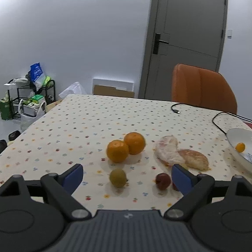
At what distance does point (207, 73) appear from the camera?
76.9cm

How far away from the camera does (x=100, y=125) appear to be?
38.8 cm

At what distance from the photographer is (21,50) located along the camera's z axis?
62.27 inches

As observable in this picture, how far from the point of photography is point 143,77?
1.694 metres

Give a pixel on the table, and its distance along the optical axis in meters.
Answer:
(77, 121), 0.393 meters

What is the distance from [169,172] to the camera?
0.870 ft

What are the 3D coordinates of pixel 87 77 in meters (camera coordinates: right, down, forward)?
(-0.426, -0.542, 1.733)

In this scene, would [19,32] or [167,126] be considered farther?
[19,32]

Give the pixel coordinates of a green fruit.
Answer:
(117, 177)

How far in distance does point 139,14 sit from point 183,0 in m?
0.526

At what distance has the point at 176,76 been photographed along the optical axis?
2.154 feet

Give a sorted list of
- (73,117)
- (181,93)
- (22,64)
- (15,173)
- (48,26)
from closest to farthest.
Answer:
(15,173), (73,117), (181,93), (48,26), (22,64)

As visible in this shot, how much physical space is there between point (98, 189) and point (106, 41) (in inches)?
65.54

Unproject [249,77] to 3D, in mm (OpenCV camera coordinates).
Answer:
(1055, -421, 1056)

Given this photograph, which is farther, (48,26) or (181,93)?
(48,26)

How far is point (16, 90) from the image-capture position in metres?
1.749

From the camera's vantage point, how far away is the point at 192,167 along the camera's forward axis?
0.278 metres

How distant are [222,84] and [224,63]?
3.286 feet

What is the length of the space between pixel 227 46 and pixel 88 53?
1532mm
